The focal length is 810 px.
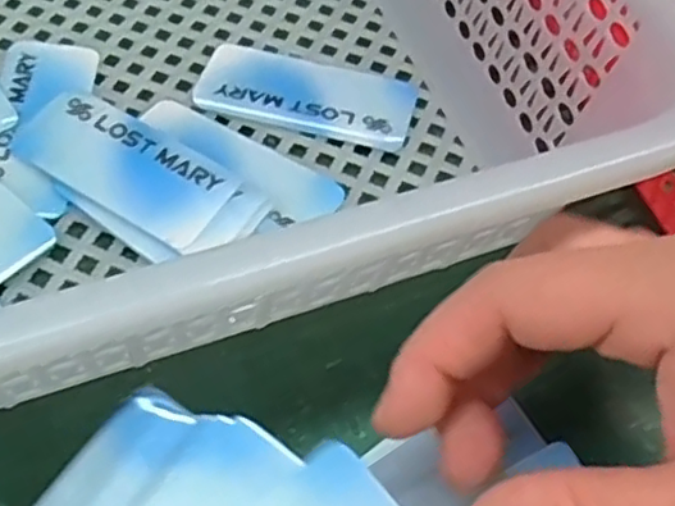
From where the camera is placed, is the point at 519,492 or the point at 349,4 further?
the point at 349,4

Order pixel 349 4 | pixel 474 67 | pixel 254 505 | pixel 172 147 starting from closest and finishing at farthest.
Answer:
1. pixel 254 505
2. pixel 172 147
3. pixel 474 67
4. pixel 349 4

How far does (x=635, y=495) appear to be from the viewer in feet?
0.521

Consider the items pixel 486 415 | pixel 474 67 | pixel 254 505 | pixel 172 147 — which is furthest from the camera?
pixel 474 67

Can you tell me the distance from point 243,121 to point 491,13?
0.100m

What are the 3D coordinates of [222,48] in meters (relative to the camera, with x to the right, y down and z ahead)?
(-0.046, -0.083, 0.326)

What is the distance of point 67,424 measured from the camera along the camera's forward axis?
0.236 metres

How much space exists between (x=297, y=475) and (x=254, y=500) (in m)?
0.010

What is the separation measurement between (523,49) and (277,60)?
0.314 feet

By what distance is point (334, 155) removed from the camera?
299 millimetres

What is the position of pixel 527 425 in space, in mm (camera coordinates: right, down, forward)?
(54, 50, 232)

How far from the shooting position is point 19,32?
327 millimetres

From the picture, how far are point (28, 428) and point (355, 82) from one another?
175 mm

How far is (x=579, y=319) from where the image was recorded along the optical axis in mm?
164

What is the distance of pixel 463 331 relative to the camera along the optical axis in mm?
172

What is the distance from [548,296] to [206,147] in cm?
15.9

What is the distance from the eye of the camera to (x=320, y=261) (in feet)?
0.607

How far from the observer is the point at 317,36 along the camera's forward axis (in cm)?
33.4

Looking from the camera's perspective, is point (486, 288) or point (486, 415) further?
point (486, 415)

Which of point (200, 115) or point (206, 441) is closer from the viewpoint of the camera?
point (206, 441)

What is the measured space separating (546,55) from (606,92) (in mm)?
31

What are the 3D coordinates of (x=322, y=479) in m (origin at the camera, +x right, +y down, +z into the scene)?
(-0.003, 0.046, 0.163)

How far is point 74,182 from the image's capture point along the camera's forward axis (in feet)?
0.912
